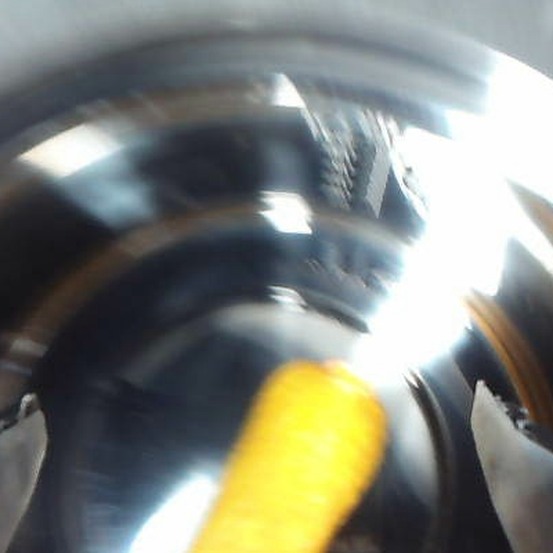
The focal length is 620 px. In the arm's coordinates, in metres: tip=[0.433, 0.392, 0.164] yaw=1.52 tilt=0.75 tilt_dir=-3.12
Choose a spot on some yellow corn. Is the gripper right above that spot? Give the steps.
Yellow corn: pixel (288, 505)
Where the gripper would land: (272, 445)
Gap right in the image ≈ 0.005 m
Gap up in the image ≈ -0.016 m
Image right, in the arm's axes = (cos(yaw), sin(yaw)) = (cos(1.52), sin(1.52)) = (0.051, 0.999)
Image up, in the arm's axes = (-sin(yaw), cos(yaw)) = (-0.999, 0.051)
Move = gap right × image right + gap up × image up = 0.005 × (0.051, 0.999) + (-0.016) × (-0.999, 0.051) = (0.016, 0.004) m
New position = tip + move = (0.433, 0.392) + (0.016, 0.004) = (0.449, 0.396) m
Distance to move = √(0.016² + 0.004²) = 0.016 m
Lined up (within 0.02 m)? 0.016 < 0.02, so yes
